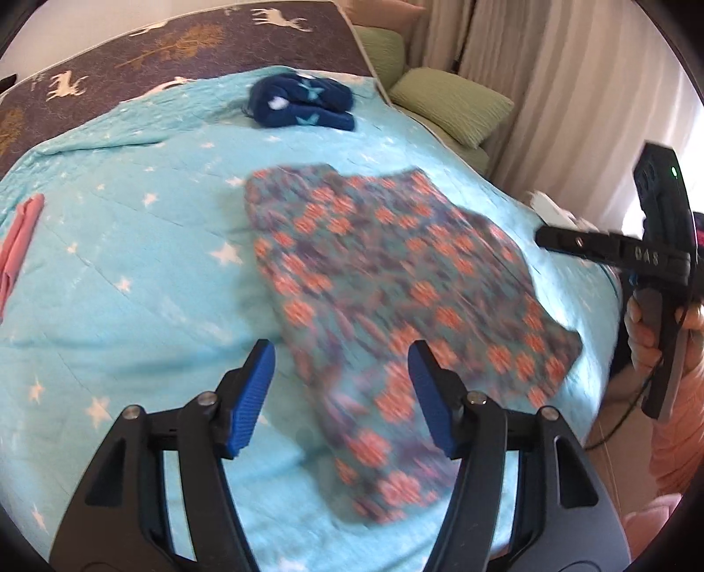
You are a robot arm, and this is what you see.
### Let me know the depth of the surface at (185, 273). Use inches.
About 7.8 in

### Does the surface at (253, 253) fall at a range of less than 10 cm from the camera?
No

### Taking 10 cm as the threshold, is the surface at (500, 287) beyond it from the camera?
Yes

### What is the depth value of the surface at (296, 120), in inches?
About 16.1 in

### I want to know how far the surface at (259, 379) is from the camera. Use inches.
About 3.7 in

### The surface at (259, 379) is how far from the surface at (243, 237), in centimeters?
About 16.5 cm

